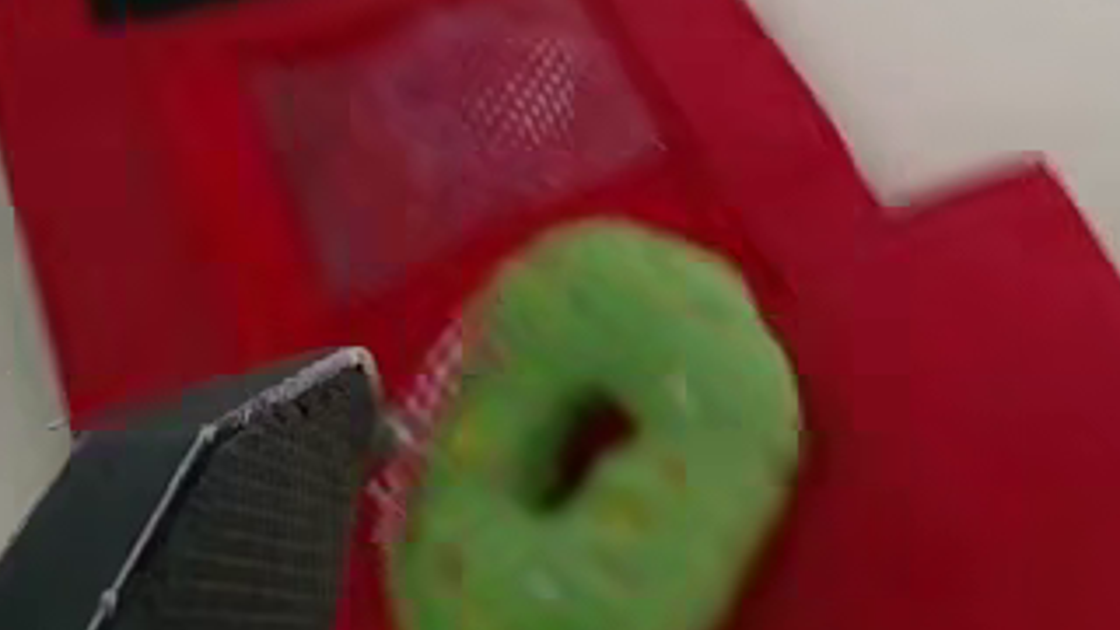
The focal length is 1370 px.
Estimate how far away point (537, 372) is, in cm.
24.8
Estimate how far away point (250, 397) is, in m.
0.083
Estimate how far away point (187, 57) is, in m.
0.348
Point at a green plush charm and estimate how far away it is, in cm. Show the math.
Pixel: (621, 432)
Edge pixels: (432, 441), (758, 548)
Size in the image = sqrt((758 - 432)^2 + (548 - 441)^2) = 343 px
Actual size: about 6.0 cm
Distance from the camera = focal length * actual size / size in the image = 1370 * 6.0 / 343 = 24.0 cm
